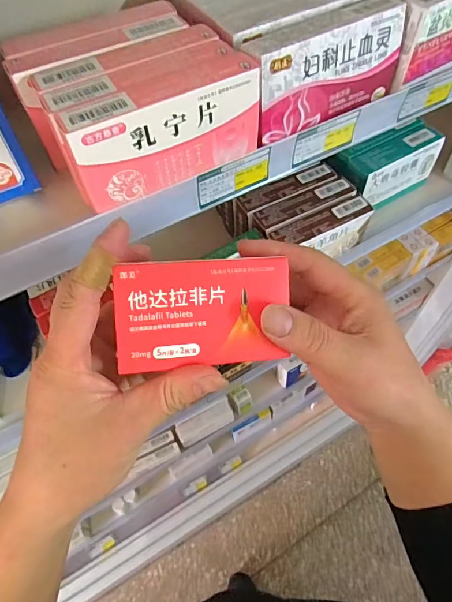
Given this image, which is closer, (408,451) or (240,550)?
(408,451)

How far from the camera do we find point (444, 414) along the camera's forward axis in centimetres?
26.0

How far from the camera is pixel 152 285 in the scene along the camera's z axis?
0.229m

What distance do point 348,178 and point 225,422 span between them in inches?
22.10

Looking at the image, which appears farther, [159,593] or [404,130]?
[159,593]

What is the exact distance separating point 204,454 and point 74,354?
3.087 feet

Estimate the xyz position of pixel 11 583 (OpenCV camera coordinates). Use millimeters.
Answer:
(-112, 147, 223)

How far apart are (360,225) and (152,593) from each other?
1229 mm

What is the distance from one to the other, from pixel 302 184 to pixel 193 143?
0.272 meters

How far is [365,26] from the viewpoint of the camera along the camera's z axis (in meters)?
0.314

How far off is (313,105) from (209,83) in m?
0.107

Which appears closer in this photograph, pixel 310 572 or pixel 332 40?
pixel 332 40

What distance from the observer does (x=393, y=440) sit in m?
0.277

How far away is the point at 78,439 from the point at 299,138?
286 millimetres

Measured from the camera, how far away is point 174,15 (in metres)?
0.328

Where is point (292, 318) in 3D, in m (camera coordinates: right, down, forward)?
(0.037, 0.010, 0.232)

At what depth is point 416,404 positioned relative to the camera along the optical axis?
254 millimetres

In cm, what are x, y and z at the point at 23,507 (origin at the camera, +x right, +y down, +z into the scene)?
(-10.6, 10.8, 22.2)

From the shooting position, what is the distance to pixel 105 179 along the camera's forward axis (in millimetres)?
283

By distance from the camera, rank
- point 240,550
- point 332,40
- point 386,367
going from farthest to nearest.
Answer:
point 240,550 > point 332,40 > point 386,367

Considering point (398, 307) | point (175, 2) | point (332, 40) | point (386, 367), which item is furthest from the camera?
point (398, 307)

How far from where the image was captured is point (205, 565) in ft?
4.133

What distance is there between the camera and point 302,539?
1.296 m
